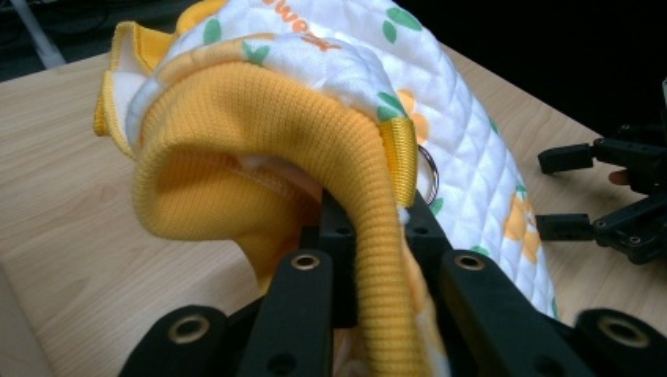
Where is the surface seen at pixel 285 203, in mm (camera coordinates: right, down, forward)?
(-15, 5, 108)

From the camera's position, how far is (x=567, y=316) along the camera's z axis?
0.242m

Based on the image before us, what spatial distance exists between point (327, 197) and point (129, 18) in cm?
185.5

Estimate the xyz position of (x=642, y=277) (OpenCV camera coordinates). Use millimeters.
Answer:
(245, 70, 269)

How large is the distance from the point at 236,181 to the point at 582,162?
0.322m

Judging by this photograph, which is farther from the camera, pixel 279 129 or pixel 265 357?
pixel 279 129

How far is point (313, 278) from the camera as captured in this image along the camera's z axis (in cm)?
6.7

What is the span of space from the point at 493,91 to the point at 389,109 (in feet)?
1.206

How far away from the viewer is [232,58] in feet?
0.279

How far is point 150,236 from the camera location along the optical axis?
240mm

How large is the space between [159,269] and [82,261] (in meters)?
0.050

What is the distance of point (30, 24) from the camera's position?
1216mm

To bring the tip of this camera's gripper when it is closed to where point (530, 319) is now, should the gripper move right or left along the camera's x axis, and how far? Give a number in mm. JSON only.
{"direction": "right", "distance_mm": 22}

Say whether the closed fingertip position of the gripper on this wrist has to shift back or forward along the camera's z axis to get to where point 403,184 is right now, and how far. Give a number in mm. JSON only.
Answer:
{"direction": "back", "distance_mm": 24}

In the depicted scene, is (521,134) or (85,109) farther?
(521,134)

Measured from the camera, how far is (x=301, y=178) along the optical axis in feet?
0.330

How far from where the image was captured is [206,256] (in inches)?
9.29

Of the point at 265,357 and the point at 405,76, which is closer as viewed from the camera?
the point at 265,357

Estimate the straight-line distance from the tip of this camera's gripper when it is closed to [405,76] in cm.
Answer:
4.9

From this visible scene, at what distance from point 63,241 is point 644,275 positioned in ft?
1.423

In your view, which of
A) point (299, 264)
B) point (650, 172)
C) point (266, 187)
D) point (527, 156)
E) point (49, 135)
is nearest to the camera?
point (299, 264)

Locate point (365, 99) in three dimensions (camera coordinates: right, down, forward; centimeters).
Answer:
(0.8, -2.2, 8.4)

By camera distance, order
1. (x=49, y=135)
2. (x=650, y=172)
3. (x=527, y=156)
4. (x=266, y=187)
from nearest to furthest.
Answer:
1. (x=266, y=187)
2. (x=650, y=172)
3. (x=49, y=135)
4. (x=527, y=156)

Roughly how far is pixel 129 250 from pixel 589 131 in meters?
0.457

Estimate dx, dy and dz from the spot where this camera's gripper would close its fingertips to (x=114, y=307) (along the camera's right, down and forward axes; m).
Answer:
(-0.146, 0.066, 0.096)

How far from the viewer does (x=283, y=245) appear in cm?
12.2

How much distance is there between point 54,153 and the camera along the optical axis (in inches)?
10.71
